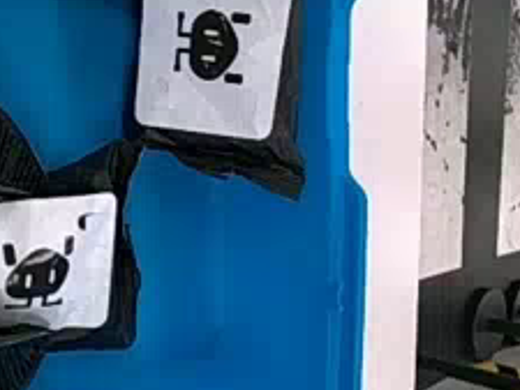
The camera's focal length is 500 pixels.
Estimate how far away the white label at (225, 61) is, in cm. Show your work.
Actual size ~ 5.4 cm
Edges: (142, 55), (280, 66)
Apparent size = sqrt((280 - 142)**2 + (66 - 55)**2) = 138 px
Distance from the camera = focal length * actual size / apparent size = 500 * 5.4 / 138 = 19.6 cm
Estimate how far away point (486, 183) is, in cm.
207.3
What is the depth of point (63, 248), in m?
0.184
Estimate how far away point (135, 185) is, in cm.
23.3
